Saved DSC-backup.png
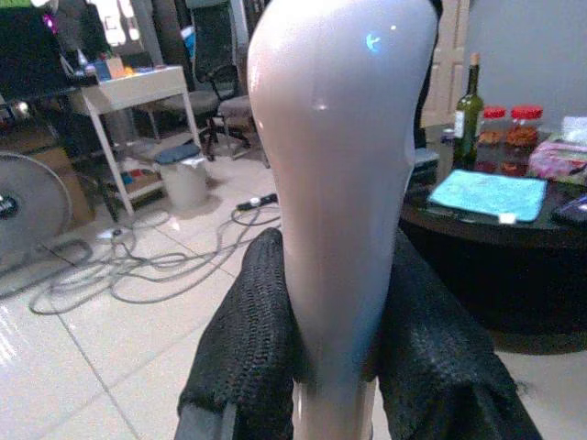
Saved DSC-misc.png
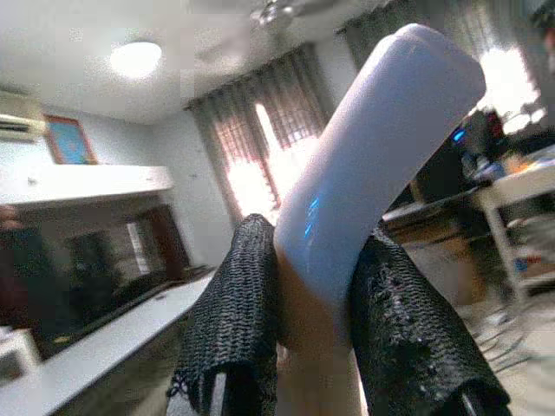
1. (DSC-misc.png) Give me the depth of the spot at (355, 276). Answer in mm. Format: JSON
{"result_mm": 75}
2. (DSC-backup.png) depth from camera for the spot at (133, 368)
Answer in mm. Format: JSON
{"result_mm": 1048}
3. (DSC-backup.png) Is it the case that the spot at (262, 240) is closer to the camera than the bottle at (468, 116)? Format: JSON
{"result": true}
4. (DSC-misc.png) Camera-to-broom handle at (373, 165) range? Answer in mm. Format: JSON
{"result_mm": 73}
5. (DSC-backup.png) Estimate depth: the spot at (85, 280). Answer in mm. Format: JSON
{"result_mm": 1449}
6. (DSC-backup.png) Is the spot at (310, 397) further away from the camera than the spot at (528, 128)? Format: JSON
{"result": false}
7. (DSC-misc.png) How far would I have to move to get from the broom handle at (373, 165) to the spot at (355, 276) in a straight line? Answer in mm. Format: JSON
{"result_mm": 24}
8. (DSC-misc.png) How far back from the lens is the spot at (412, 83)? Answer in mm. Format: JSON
{"result_mm": 71}
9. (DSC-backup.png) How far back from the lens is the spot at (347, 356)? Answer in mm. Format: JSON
{"result_mm": 70}
